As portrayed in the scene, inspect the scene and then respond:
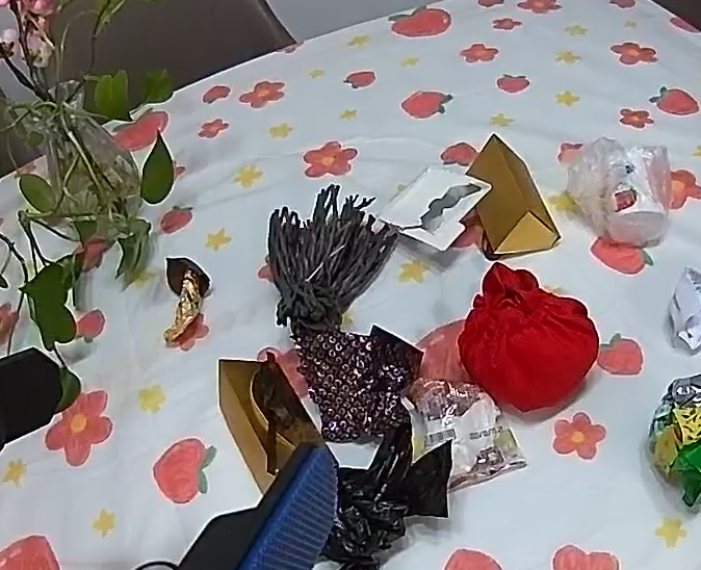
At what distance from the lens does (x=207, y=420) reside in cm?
45.3

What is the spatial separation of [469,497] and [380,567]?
71 mm

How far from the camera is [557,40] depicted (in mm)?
690

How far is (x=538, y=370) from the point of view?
36.6 cm

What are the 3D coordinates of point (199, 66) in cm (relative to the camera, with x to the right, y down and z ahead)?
(-29.4, -38.9, 110.7)

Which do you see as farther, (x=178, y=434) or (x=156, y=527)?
(x=178, y=434)

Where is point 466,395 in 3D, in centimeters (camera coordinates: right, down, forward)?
(7.1, 7.0, 39.3)

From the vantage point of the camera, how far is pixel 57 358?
521 mm

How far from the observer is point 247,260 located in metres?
0.55

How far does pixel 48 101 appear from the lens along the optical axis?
0.53m

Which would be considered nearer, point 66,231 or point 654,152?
point 654,152

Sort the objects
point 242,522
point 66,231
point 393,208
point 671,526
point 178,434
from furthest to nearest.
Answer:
point 66,231
point 393,208
point 178,434
point 671,526
point 242,522

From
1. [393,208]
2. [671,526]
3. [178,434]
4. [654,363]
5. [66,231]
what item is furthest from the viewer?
[66,231]

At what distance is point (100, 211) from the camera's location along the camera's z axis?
1.882ft

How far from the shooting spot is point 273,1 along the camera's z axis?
119.8cm

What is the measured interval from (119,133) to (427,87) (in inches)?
14.72

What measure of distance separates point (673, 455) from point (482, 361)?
127 millimetres

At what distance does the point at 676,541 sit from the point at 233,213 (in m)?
0.46

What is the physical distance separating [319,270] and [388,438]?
0.15 meters

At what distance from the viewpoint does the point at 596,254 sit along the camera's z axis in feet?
1.55

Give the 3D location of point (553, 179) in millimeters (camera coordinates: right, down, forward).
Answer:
(176, -94, 537)

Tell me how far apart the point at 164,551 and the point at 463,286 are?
29.3 cm

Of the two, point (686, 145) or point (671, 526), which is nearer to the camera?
point (671, 526)
